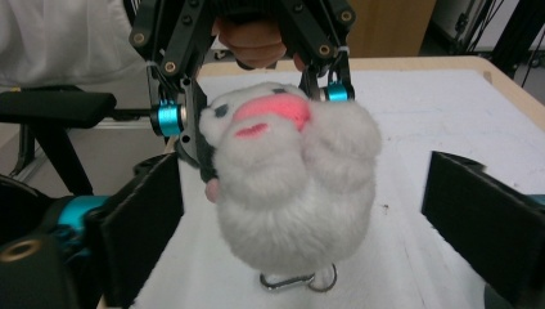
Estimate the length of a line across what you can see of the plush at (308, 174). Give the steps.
True size ≈ 4.2 cm
Opposite edges: (218, 192), (374, 161)
Size in pixels = √((374 - 218)² + (192 - 161)²) = 159 px
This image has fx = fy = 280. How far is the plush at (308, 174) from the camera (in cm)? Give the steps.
Distance from the camera = focal length · true size / size in pixels = 280 · 4.2 / 159 = 7.4 cm
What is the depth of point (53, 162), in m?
0.553
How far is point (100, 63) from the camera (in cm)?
28.4
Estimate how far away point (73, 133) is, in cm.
149.9
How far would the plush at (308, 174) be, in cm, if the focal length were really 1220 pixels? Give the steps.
Distance from the camera = focal length · true size / size in pixels = 1220 · 4.2 / 159 = 32.2 cm
